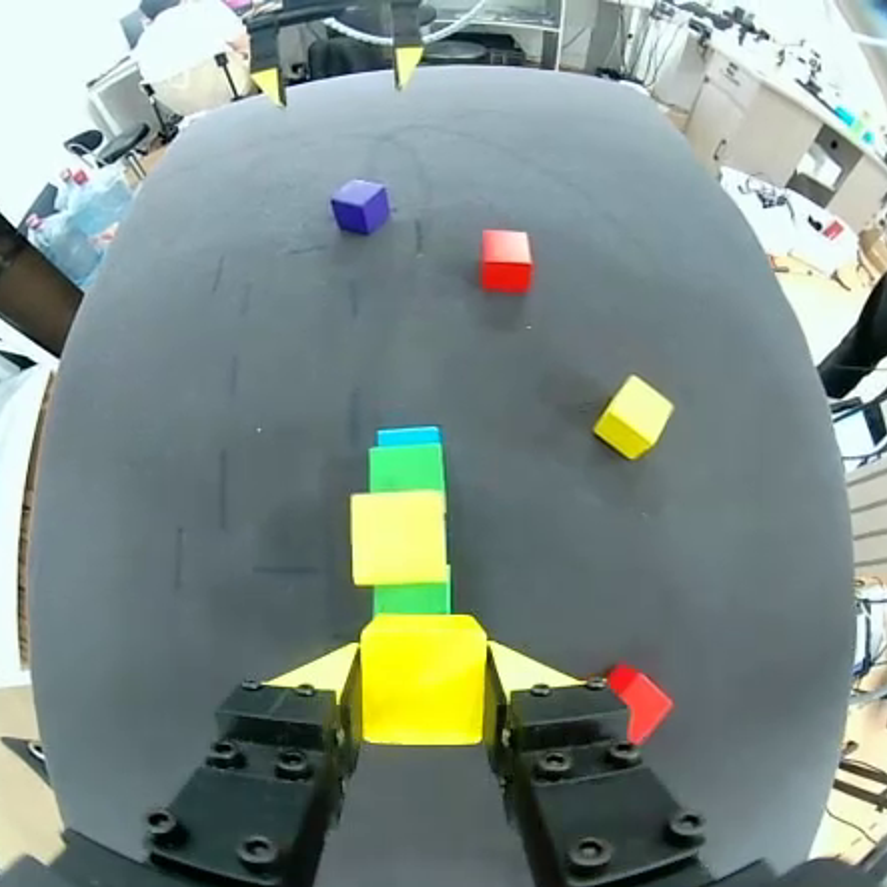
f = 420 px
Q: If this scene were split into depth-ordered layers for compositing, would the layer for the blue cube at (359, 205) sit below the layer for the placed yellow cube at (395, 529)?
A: yes
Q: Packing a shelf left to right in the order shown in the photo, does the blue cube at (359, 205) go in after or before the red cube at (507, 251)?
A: before
